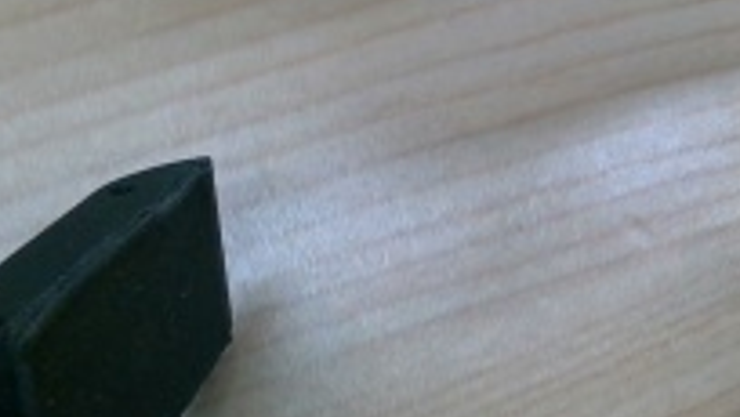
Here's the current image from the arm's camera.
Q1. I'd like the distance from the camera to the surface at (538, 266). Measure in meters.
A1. 0.111

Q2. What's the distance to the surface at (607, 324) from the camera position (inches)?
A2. 4.2

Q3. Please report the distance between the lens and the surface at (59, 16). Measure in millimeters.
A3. 131

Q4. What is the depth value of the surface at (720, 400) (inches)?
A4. 4.0

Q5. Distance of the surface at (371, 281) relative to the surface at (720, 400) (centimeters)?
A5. 5.0

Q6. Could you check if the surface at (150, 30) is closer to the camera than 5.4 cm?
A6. no

